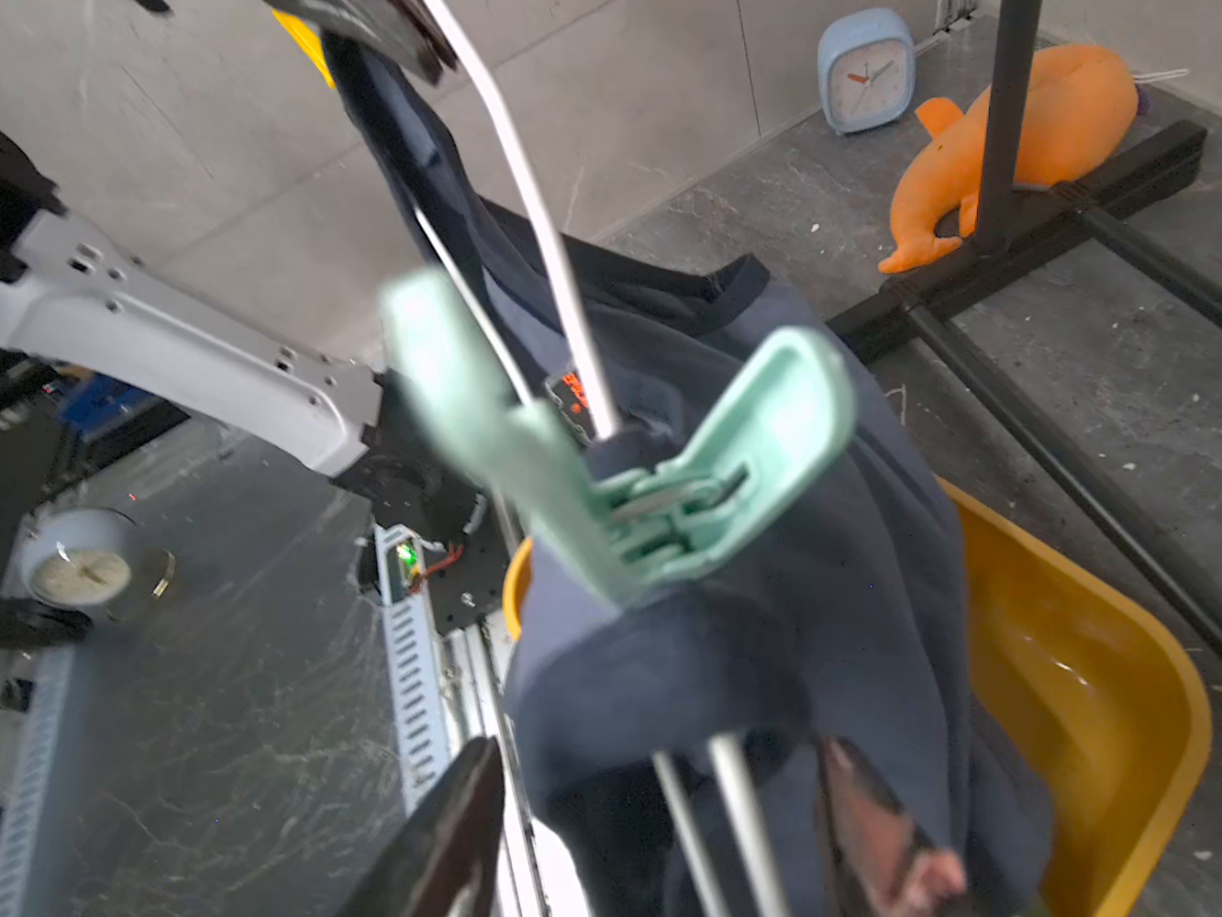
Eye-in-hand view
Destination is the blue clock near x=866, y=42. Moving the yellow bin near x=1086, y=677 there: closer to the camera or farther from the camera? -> farther
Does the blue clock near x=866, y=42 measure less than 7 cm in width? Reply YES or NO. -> NO
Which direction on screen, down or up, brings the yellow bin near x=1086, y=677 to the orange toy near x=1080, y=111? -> up
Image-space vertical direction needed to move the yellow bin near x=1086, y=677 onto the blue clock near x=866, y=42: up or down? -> up
